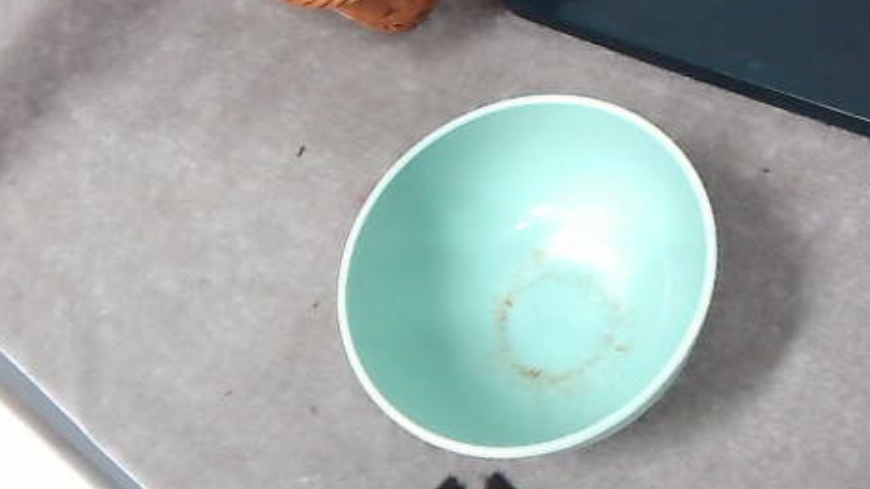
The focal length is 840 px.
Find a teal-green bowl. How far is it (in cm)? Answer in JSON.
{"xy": [527, 271], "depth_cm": 31.7}
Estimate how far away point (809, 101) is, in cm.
29.5
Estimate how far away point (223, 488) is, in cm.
32.8
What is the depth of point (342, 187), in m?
0.36
